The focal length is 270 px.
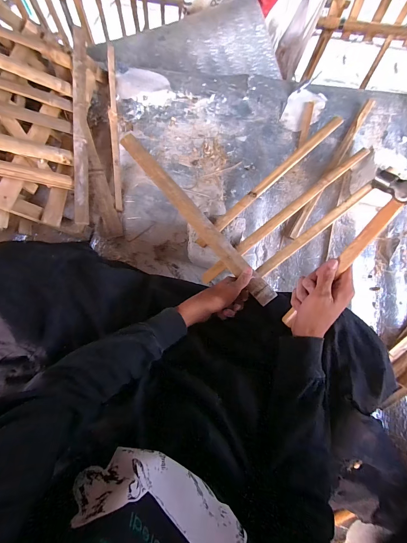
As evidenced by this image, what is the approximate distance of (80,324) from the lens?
0.443 meters

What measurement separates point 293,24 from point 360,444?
1432 mm

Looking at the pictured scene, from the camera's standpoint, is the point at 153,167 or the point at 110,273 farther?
the point at 153,167

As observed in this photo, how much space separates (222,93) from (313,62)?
2.889ft

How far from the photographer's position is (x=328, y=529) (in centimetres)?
33.9

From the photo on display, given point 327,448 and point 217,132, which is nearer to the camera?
point 327,448

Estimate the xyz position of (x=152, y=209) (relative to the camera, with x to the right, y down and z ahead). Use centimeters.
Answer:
(-13.4, -15.3, 68.8)

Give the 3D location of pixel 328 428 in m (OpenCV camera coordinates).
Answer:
(0.191, 0.245, 0.411)

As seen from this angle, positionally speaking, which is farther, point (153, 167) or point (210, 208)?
point (210, 208)

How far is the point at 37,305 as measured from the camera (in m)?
0.417

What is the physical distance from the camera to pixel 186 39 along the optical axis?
0.995 m

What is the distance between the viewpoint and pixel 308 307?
41.7cm

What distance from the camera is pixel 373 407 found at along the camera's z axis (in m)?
0.425

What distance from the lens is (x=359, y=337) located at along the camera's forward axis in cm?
47.2

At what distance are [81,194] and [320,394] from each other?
0.626 m

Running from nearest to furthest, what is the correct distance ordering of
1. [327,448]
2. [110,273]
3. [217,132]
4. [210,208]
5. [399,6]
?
[327,448] < [110,273] < [210,208] < [217,132] < [399,6]

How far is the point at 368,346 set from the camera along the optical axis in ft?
1.519

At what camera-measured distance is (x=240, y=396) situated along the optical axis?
403mm

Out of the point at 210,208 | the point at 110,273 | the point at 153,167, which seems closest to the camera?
the point at 110,273

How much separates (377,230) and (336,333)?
176 millimetres

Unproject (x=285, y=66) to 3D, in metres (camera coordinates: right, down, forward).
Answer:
(0.347, -0.880, 1.267)

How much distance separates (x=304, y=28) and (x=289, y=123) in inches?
25.34

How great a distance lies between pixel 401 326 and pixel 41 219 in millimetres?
855
